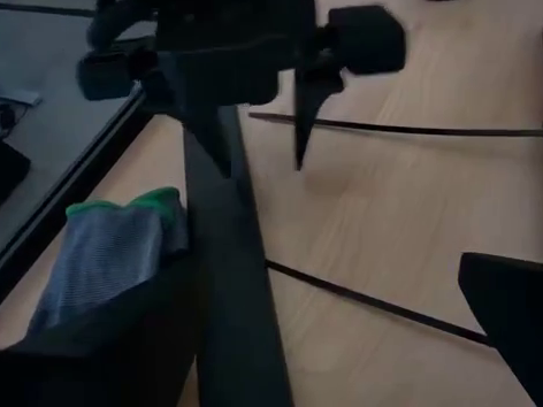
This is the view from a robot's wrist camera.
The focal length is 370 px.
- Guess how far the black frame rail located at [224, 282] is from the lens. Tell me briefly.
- 248 mm from the camera.
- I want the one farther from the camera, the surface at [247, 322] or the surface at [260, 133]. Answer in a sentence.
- The surface at [260, 133] is more distant.
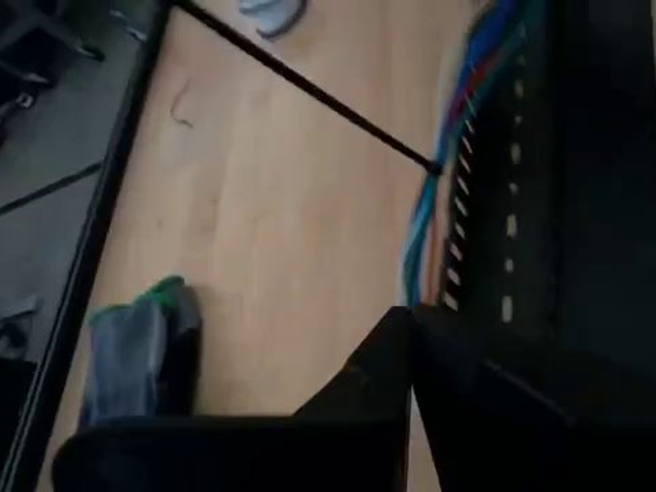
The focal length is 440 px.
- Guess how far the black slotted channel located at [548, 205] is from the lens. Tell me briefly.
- 226 mm from the camera.
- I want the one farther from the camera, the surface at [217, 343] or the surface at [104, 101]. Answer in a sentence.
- The surface at [104, 101] is more distant.
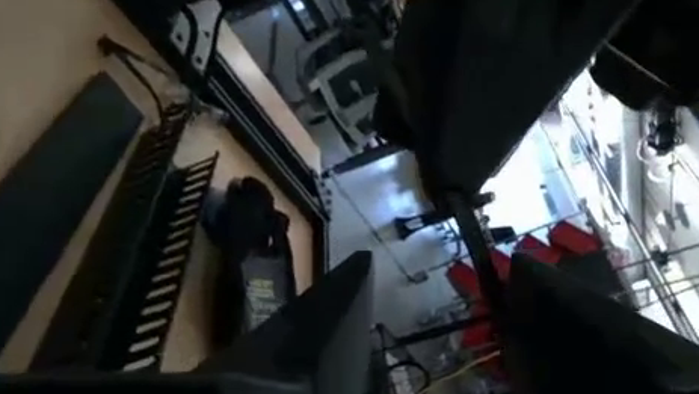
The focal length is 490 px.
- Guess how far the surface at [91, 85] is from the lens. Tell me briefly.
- 397 mm from the camera.
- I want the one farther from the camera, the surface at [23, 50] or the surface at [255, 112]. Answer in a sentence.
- The surface at [255, 112] is more distant.
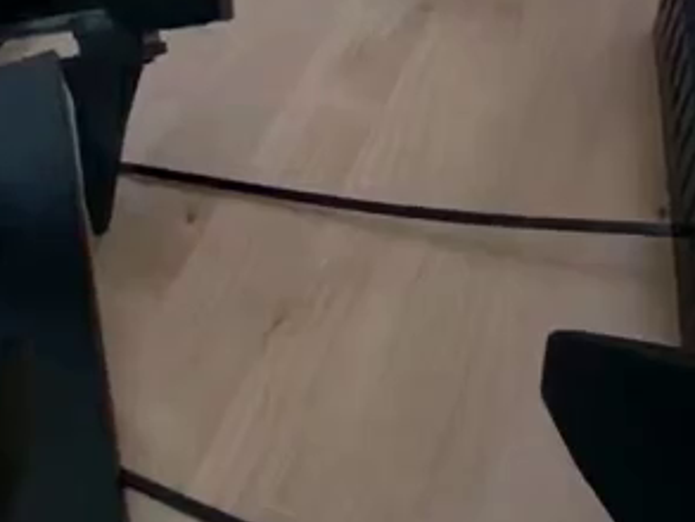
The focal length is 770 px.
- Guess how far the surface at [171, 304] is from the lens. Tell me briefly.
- 284 mm from the camera.
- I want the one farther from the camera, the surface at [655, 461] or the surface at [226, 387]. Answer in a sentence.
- The surface at [226, 387] is more distant.
